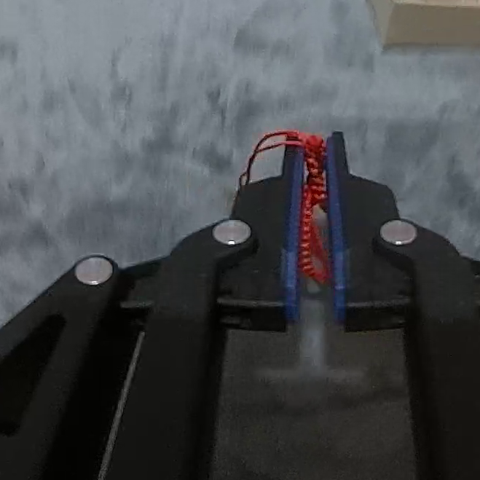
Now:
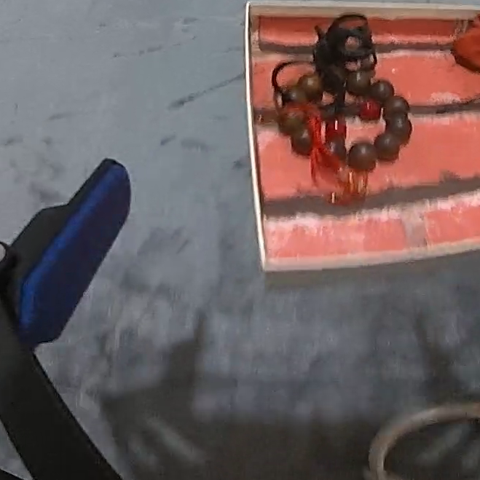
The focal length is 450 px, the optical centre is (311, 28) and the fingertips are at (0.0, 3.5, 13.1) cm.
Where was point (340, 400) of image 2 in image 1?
[471, 142]
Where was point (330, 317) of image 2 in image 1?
[449, 73]
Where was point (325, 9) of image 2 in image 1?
out of view
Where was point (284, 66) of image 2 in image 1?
out of view
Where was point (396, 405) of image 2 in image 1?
out of view
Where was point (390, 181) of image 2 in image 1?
out of view
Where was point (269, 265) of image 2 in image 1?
out of view
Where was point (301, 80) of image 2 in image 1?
out of view
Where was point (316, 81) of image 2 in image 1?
out of view
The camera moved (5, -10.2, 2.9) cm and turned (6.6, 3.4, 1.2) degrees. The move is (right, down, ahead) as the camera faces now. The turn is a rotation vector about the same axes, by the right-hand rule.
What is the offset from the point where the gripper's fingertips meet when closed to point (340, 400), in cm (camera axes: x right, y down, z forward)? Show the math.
Same point in image 1: (471, 142)
Lens distortion: too large to triangulate
Depth by eye ≈ 15.9 cm
Right of the camera ≈ 1.4 cm
Down from the camera ≈ 17.7 cm
Offset = (right, down, depth) - fingertips = (1.4, 17.7, 15.9) - (0.0, 3.5, 13.1) = (1.4, 14.2, 2.8) cm
Between the fingers? no
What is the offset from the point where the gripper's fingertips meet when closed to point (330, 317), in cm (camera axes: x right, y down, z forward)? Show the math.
Same point in image 1: (449, 73)
Lens distortion: too large to triangulate
Depth by eye ≈ 19.8 cm
Right of the camera ≈ 1.0 cm
Down from the camera ≈ 15.0 cm
Offset = (right, down, depth) - fingertips = (1.0, 15.0, 19.8) - (0.0, 3.5, 13.1) = (1.0, 11.5, 6.7) cm
Between the fingers? no
